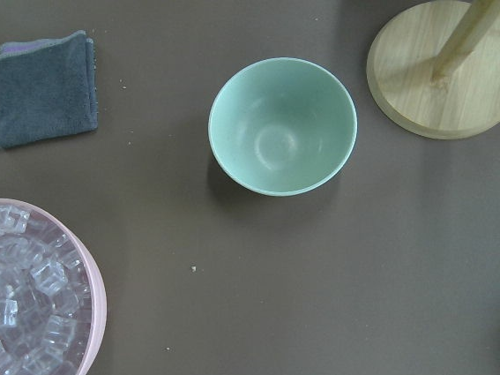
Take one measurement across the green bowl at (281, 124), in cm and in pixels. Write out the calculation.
True span ≈ 13.4 cm
Edges: (208, 127), (356, 127)
Span in pixels = 356 − 208 = 148 px
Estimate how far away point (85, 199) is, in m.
0.447
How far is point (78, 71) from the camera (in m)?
0.463
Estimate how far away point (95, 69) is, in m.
0.478
